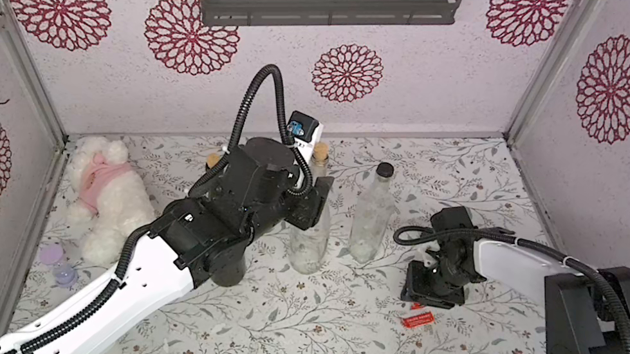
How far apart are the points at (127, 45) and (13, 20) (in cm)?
23.4
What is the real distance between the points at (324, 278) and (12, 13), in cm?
85.2
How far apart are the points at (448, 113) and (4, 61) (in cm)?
106.8
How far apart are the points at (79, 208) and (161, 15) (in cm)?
45.3
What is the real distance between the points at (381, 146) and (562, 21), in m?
0.468
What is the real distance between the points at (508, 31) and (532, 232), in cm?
44.8
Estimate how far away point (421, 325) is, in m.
0.918
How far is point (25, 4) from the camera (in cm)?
100.0
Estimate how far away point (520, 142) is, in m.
1.265
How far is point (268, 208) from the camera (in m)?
0.566
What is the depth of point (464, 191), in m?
1.129
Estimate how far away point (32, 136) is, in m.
1.174
